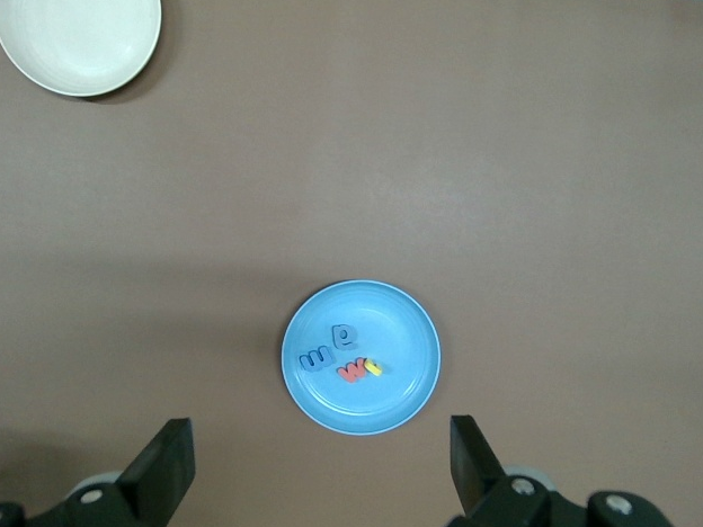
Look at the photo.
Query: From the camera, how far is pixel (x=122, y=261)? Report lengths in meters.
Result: 0.555 meters
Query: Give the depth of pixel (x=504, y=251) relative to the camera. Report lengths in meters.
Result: 0.555 meters
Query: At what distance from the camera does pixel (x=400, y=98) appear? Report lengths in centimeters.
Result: 54.2 centimeters
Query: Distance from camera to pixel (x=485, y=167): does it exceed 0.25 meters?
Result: yes
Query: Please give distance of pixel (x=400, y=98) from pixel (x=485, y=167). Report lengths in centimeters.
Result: 13.6 centimeters
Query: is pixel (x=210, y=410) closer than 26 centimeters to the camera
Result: no
